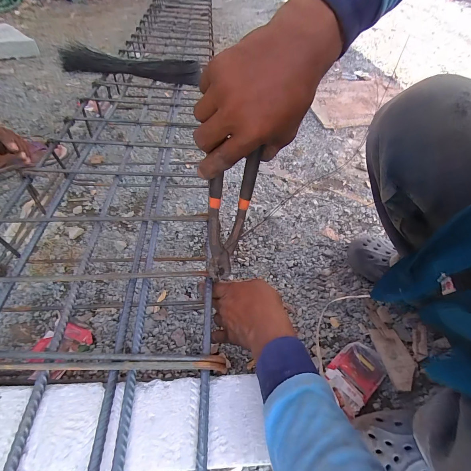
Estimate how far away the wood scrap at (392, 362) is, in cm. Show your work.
Endpoints: (377, 328), (409, 391)
True span ≈ 12.9 cm
Span in the image = √((409 - 377)² + (391 - 328)²) = 71 px
Focal length ≈ 260 px
Depth = focal length × true span / span in the image = 260 × 12.9 / 71 = 47.2 cm
